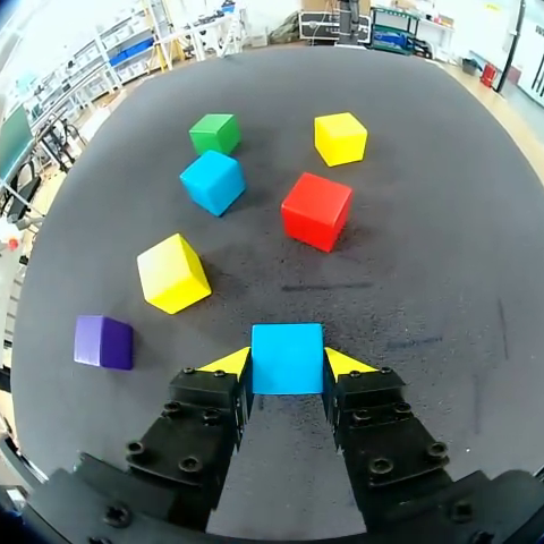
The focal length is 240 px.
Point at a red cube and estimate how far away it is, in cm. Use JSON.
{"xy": [317, 211], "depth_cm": 12.3}
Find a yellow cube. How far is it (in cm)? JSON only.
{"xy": [173, 273], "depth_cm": 11.1}
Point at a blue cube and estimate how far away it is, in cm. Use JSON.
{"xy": [287, 358], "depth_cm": 9.2}
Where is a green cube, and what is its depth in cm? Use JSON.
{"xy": [215, 133], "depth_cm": 16.1}
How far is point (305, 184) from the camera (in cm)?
13.1
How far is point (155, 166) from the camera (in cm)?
19.2
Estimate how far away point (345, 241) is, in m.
0.147
